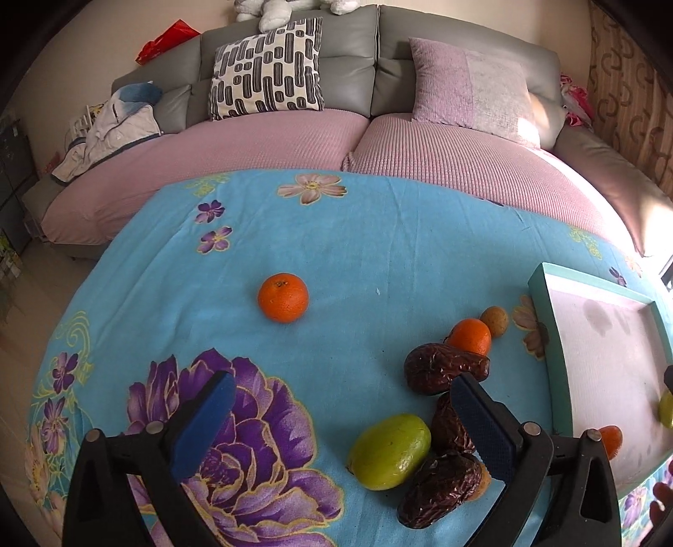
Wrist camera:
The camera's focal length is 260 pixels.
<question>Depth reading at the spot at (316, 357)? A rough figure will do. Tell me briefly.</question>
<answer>180 mm or so.</answer>
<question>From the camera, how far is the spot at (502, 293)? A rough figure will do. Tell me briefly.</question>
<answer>Approximately 214 mm.</answer>
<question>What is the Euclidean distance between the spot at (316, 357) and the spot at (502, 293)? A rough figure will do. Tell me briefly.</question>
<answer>Around 183 mm.</answer>
